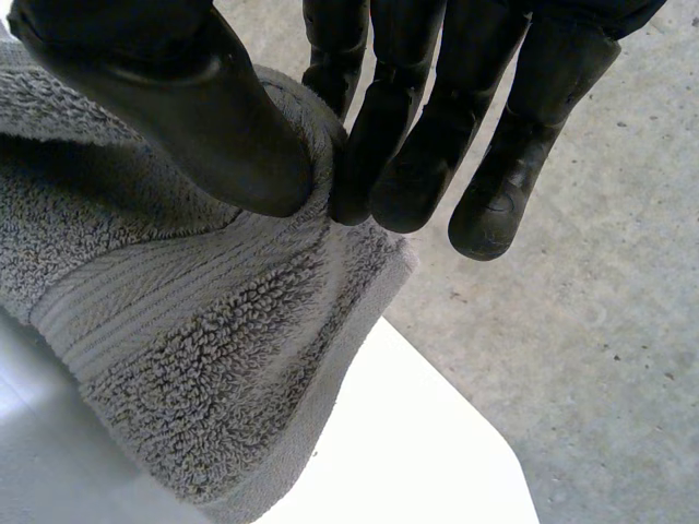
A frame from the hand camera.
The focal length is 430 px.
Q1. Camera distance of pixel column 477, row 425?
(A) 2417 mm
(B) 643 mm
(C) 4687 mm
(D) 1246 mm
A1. B

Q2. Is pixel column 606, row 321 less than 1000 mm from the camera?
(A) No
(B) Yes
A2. B

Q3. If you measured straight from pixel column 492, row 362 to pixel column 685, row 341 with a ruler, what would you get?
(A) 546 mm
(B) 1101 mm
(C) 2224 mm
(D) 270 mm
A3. D

